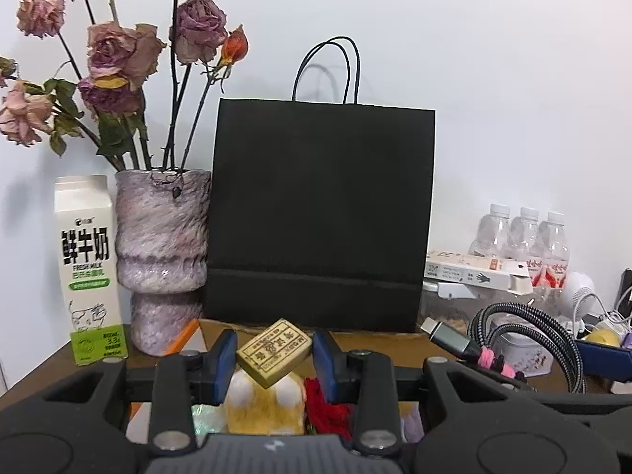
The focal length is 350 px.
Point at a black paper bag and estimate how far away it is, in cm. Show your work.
Pixel: (320, 201)
Edges: (209, 208), (429, 221)
Apparent size = sqrt((429 - 209)^2 + (221 - 208)^2) = 220 px
Real size: about 24.6 cm
Distance = focal length * real size / apparent size = 350 * 24.6 / 220 = 39.1 cm
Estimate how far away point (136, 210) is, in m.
0.378
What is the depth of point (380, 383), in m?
0.083
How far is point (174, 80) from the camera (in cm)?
32.1
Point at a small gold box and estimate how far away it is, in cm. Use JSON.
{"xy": [276, 350], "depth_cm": 13.7}
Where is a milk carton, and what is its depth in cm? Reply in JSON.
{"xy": [84, 240], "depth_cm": 36.1}
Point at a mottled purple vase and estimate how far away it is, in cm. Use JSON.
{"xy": [160, 244], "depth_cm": 38.4}
